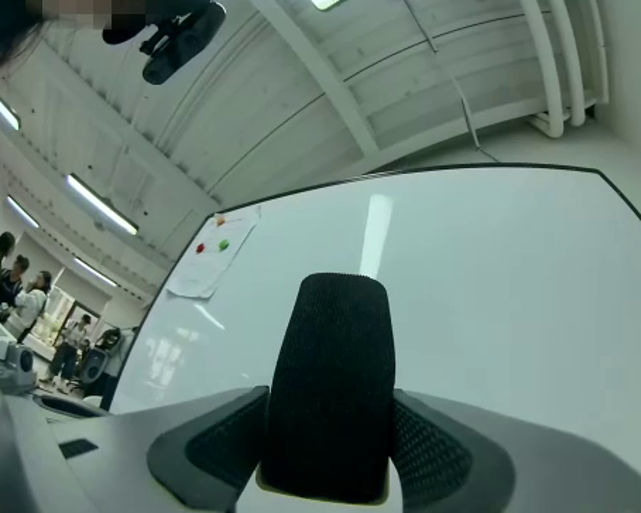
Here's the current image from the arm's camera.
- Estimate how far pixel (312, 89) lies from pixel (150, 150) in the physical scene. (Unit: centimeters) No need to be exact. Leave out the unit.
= 163
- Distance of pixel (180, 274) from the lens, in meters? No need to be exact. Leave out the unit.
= 0.53
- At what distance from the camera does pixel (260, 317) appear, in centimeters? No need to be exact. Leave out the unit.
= 34
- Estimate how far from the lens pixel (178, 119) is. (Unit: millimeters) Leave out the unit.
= 1535
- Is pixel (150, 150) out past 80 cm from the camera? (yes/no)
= yes
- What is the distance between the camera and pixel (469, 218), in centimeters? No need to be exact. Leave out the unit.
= 33
